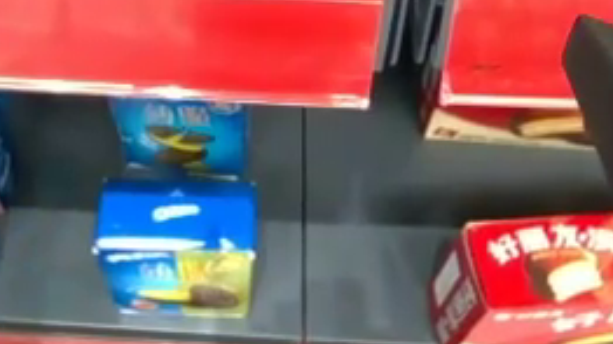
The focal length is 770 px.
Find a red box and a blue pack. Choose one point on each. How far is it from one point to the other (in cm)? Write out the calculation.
Red box: at (539, 293), depth ≈ 45.7 cm
Blue pack: at (174, 232), depth ≈ 46.1 cm
Offset in the image plane ≈ 22.2 cm
Depth offset = 46.1 − 45.7 = 0.4 cm
Total distance = √(offset in the image plane² + depth offset²) = √(22.2² + 0.4²) = 22.2 cm
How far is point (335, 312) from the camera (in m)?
0.562
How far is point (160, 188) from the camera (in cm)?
47.4
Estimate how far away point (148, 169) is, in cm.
60.3
